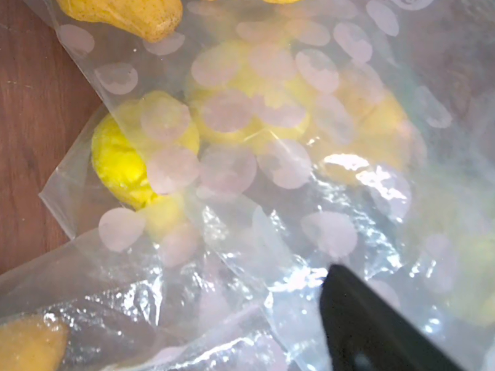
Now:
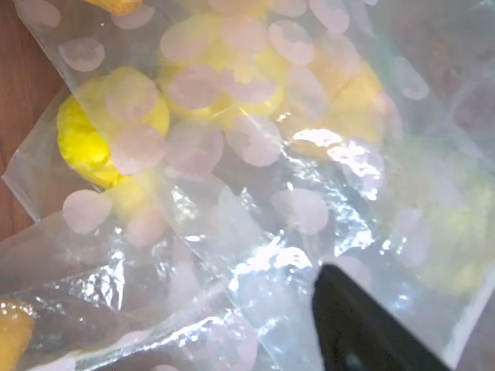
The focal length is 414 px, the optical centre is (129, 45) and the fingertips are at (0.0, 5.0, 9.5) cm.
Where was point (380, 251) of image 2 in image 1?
[409, 274]
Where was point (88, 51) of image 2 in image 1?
[122, 75]
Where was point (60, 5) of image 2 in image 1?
[94, 31]
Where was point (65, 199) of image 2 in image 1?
[101, 216]
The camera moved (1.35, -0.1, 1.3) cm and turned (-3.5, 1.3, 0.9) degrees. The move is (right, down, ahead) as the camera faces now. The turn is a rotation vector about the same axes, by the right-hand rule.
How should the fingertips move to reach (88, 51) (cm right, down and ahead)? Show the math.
Match in image 1: (122, 75)
Lens distortion: small
Without the rotation = (122, 75) rotated by (3.5, -1.3, -0.9) degrees = (113, 50)
Parallax in x = 113 - 88 = 25 px
Pixels from centre = 113 - 129 = -16 px
Depth = (focal length * move right - pixels from centre * move ahead) / parallax = (414 * 1.35 - (-16) * 1.3) / 25 = (558.9 - (-20.8)) / 25 = 579.7 / 25 = 23.2 cm
Right of the camera = (x - centre x) * depth / focal length = (88 - 129) * 23.2 / 414 = -2.3 cm
Down from the camera = (y - centre y) * depth / focal length = (51 - 45) * 23.2 / 414 = 0.3 cm
From the fingertips = (right, down, depth) - fingertips = (-2.3, 0.3, 23.2) - (0.0, 5.0, 9.5) = (-2.3, -4.7, 13.7) cm
Between the fingers? no
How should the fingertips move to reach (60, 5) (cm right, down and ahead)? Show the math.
Match in image 1: (94, 31)
Lens distortion: small
Without the rotation = (94, 31) rotated by (3.5, -1.3, -0.9) degrees = (84, 6)
Parallax in x = 84 - 60 = 24 px
Pixels from centre = 84 - 129 = -45 px
Depth = (focal length * move right - pixels from centre * move ahead) / parallax = (414 * 1.35 - (-45) * 1.3) / 24 = (558.9 - (-58.5)) / 24 = 617.4 / 24 = 25.7 cm
Right of the camera = (x - centre x) * depth / focal length = (60 - 129) * 25.7 / 414 = -4.3 cm
Down from the camera = (y - centre y) * depth / focal length = (5 - 45) * 25.7 / 414 = -2.5 cm
From the fingertips = (right, down, depth) - fingertips = (-4.3, -2.5, 25.7) - (0.0, 5.0, 9.5) = (-4.3, -7.5, 16.2) cm
Between the fingers? no
